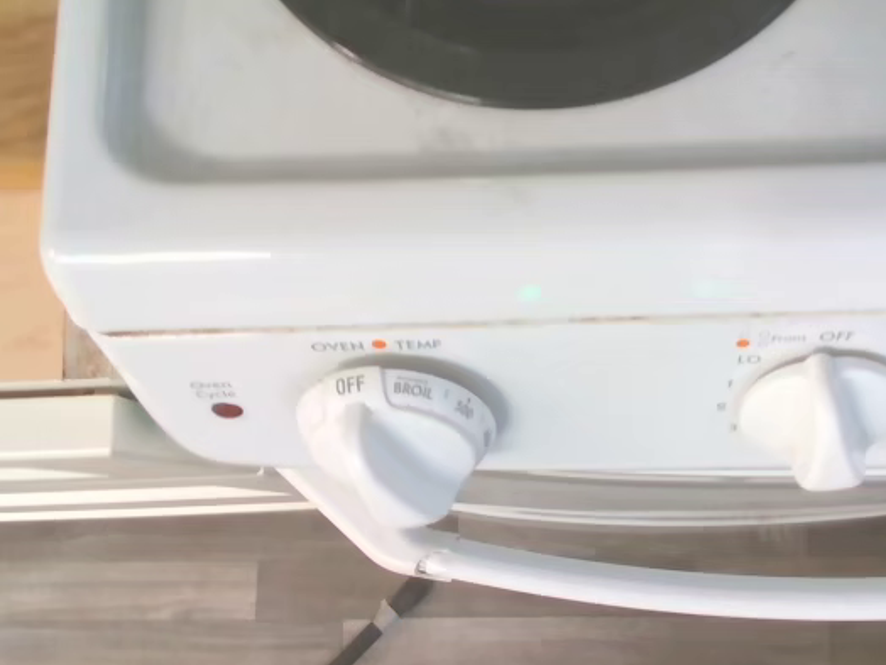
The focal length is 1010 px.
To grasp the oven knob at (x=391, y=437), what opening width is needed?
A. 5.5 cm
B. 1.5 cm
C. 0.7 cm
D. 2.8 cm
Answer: A. 5.5 cm
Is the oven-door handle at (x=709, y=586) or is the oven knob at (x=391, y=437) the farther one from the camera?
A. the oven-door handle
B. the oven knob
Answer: A. the oven-door handle
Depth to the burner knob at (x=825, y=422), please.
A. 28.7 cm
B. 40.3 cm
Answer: A. 28.7 cm
